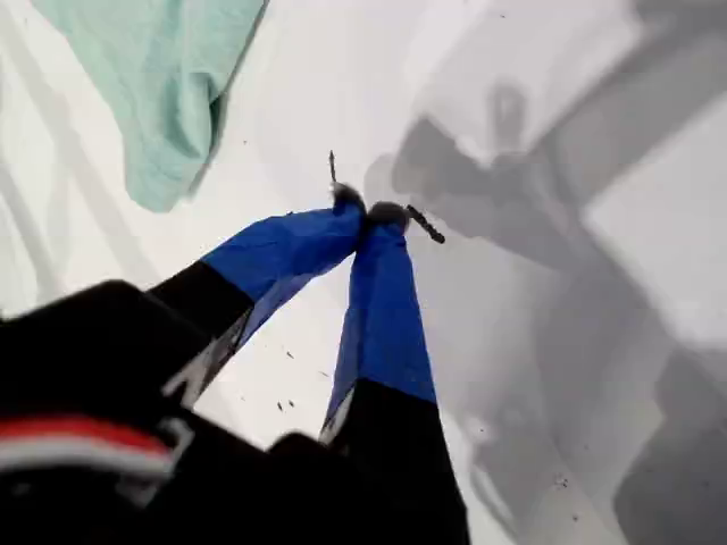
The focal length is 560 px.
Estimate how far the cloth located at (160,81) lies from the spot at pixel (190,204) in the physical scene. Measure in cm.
5.6 cm
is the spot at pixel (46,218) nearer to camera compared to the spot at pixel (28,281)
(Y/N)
Y
